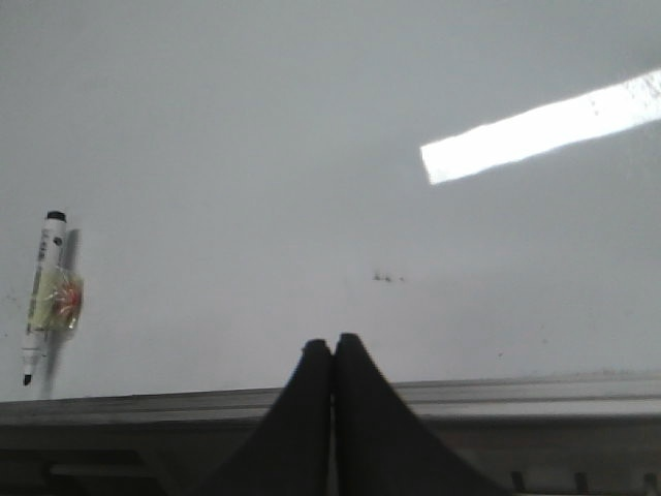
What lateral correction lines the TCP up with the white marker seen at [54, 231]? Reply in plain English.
Laterally, the white marker seen at [54, 231] lies away from the gripper tips by 218 mm left.

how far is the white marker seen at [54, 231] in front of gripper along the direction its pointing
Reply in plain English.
Moving straight along its axis, the tool tip reaches the level of the white marker seen at [54, 231] after 283 mm.

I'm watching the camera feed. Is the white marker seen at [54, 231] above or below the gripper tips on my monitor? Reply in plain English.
In the photo, the white marker seen at [54, 231] is above the gripper tips.

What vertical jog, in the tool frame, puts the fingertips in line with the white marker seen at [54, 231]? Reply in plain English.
For the arm to point straight at the white marker seen at [54, 231], its up/down shift in the end effector's frame is 66 mm down.

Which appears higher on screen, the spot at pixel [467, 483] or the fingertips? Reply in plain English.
In the image, the fingertips appear higher than the spot at pixel [467, 483].

